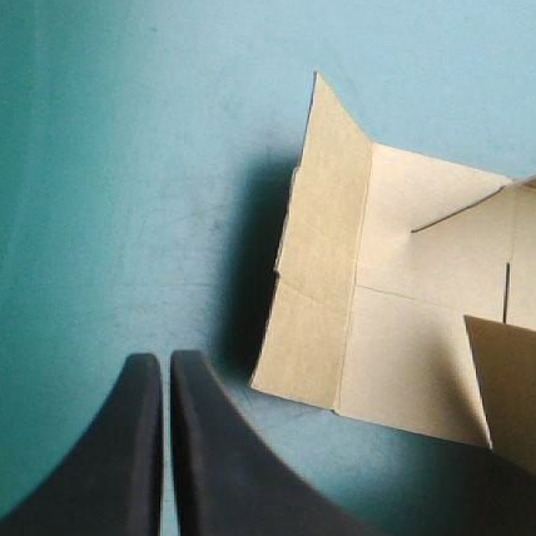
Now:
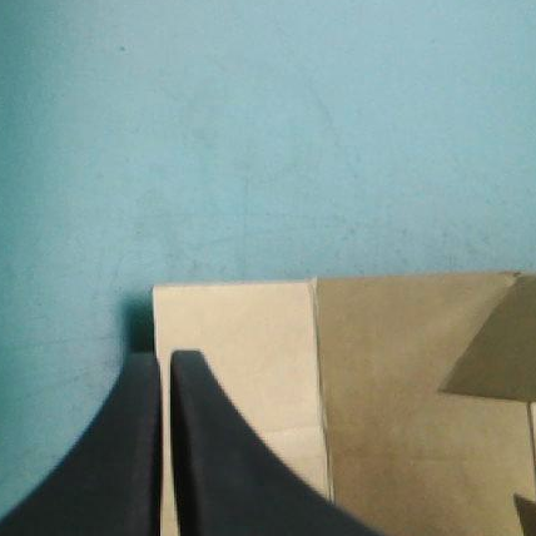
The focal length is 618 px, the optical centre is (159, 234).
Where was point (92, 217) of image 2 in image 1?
[123, 172]
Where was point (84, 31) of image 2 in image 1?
[124, 8]
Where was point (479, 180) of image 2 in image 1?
[520, 150]
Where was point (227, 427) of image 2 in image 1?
on the gripper
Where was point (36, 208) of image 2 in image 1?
[74, 162]
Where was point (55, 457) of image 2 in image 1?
[81, 382]
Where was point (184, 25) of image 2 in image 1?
[217, 1]
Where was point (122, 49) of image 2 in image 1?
[157, 23]
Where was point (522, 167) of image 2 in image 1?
out of view
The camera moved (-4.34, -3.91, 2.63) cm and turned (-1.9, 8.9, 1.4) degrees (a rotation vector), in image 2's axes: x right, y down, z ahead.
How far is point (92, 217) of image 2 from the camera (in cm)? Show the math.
Match in image 1: (123, 172)
Lens distortion: small
With the camera's turn undone = (123, 172) rotated by (1.9, -8.9, -1.4) degrees = (23, 152)
Shift in x = 23 - 92 = -69 px
Pixels from centre = 23 - 159 = -136 px
Depth = (focal length * move right - pixels from centre * move ahead) / shift = (618 * (-4.34) - (-136) * 2.63) / (-69) = (-2682.12 - (-357.68)) / (-69) = -2324.44 / (-69) = 33.7 cm
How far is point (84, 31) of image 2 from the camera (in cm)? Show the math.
Match in image 1: (124, 8)
Lens distortion: small
With the camera's turn undone = (124, 8) rotated by (1.9, -8.9, -1.4) degrees = (19, -19)
Shift in x = 19 - 84 = -65 px
Pixels from centre = 19 - 159 = -140 px
Depth = (focal length * move right - pixels from centre * move ahead) / shift = (618 * (-4.34) - (-140) * 2.63) / (-65) = (-2682.12 - (-368.2)) / (-65) = -2313.92 / (-65) = 35.6 cm
